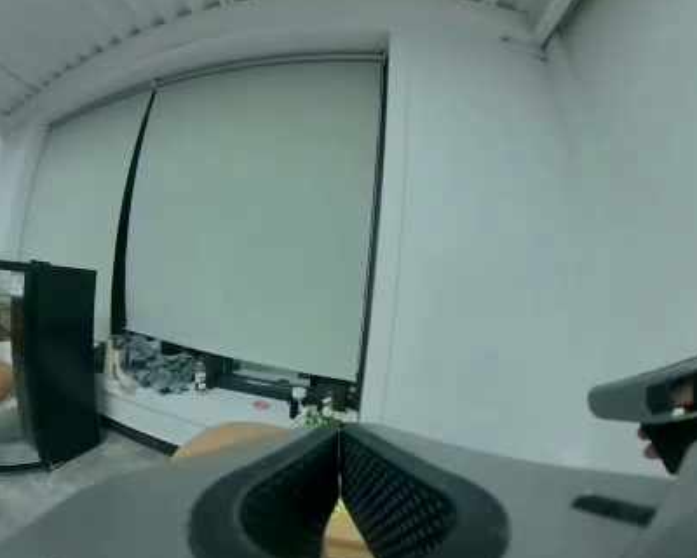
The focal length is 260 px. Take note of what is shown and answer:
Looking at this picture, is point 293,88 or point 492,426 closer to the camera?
point 492,426

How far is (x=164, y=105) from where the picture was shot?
58.66 inches

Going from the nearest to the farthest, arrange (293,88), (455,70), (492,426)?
(492,426) < (455,70) < (293,88)

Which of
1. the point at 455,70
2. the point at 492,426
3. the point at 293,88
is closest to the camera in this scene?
the point at 492,426

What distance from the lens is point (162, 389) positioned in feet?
3.910

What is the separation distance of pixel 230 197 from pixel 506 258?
1467 millimetres

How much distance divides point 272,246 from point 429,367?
38.47 inches

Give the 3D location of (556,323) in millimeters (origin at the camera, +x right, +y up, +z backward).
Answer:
(1012, -204, -1087)

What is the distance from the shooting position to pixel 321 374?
1283mm

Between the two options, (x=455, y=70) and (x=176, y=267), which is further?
(x=176, y=267)

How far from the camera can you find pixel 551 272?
3.622 feet

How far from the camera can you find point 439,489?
55 millimetres

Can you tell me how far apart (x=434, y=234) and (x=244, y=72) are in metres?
1.640

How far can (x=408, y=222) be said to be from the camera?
3.771 ft

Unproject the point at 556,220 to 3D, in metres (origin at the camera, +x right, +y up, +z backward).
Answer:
(1.035, 0.298, -1.117)

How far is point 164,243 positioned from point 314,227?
0.982m

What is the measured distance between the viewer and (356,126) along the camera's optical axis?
136.4 cm

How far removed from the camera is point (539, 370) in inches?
42.45

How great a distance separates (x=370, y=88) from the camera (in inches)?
54.15

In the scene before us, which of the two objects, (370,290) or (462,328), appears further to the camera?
(370,290)

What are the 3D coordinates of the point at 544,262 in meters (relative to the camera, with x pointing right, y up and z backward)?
(0.939, 0.087, -1.109)

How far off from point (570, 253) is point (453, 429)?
1.033 metres

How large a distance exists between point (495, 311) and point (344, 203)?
0.901 metres
